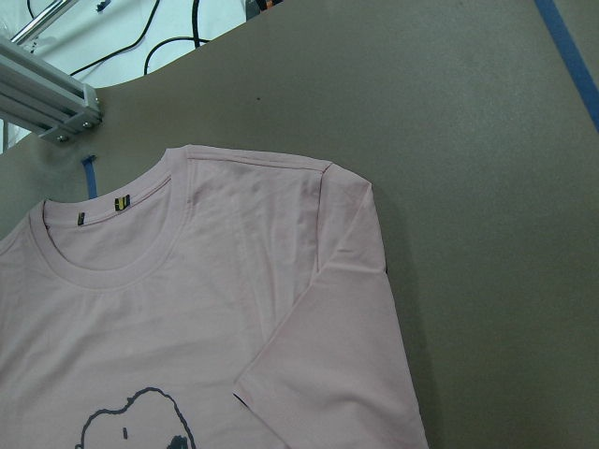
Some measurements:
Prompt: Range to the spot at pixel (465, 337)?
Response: around 26.9cm

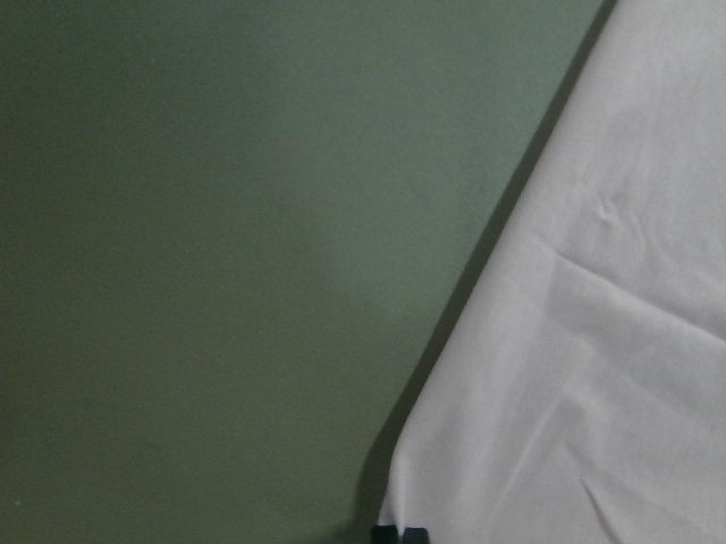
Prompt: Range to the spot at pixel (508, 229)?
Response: around 17.5cm

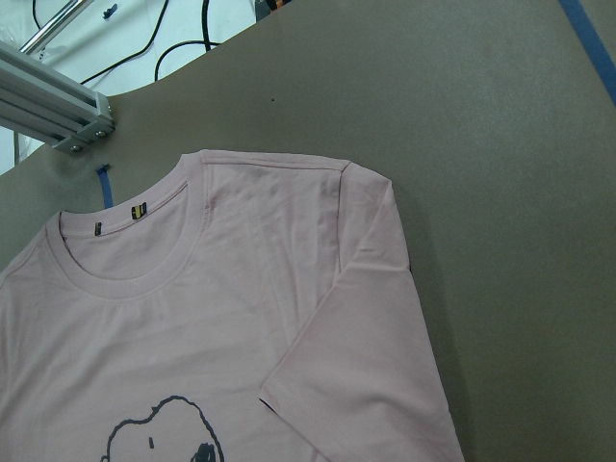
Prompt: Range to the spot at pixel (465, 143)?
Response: around 29.9cm

